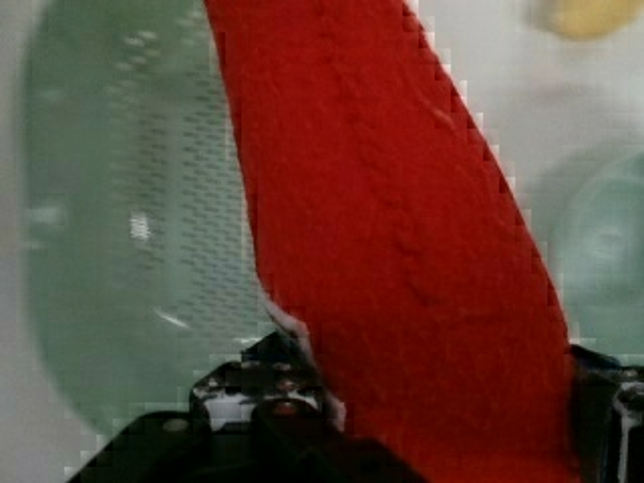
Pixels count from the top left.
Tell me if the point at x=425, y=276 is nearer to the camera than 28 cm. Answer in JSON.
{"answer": true}
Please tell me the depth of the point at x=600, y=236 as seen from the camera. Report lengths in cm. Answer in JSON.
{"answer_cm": 37.7}
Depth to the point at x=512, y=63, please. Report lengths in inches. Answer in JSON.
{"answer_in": 15.1}
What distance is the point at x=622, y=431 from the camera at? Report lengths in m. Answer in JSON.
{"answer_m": 0.124}
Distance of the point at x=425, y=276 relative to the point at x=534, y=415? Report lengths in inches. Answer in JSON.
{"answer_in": 1.5}
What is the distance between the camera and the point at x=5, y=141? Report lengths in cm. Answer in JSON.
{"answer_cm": 34.4}
